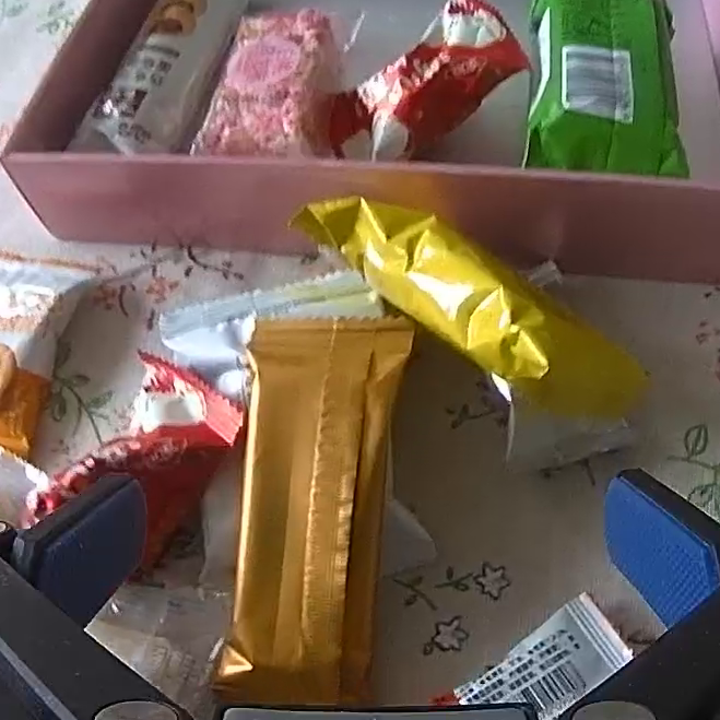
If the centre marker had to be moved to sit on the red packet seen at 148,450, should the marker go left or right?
Left.

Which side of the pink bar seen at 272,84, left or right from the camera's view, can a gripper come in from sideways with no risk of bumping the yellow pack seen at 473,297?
Left.

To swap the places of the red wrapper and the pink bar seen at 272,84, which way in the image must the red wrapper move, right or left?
Left.

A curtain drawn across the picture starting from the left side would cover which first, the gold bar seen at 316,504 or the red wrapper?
The gold bar.

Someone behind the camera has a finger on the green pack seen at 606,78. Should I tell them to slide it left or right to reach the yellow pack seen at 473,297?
Left.

